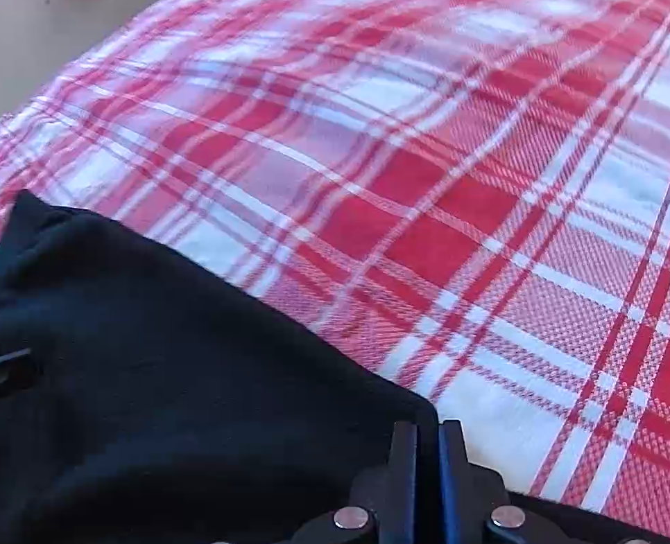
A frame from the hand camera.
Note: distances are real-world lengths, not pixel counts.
**Question:** Could you work out the distance between the point at (x=112, y=230) and the point at (x=528, y=322)? No need to be exact.
**Answer:** 0.22 m

**Question:** plaid cover visible?
**Answer:** Yes

**Question:** Any idea how far the point at (x=555, y=312) is from the point at (x=328, y=102)? No need to be exact.
**Answer:** 0.20 m

